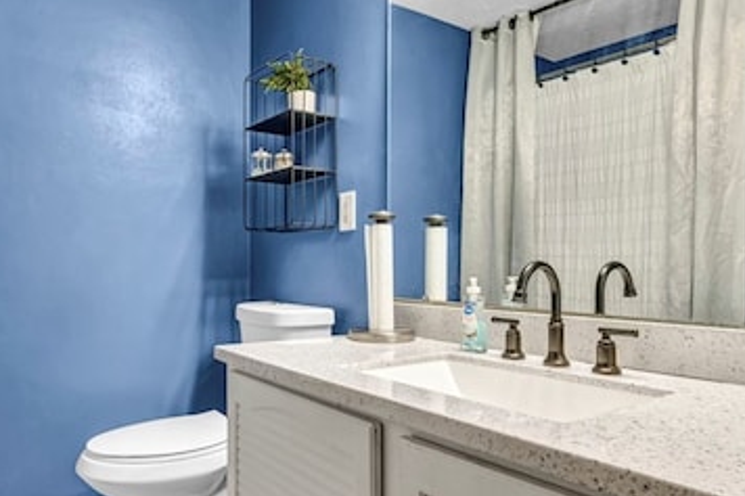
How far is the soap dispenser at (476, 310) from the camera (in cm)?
134.3
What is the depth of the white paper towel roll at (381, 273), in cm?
155.8
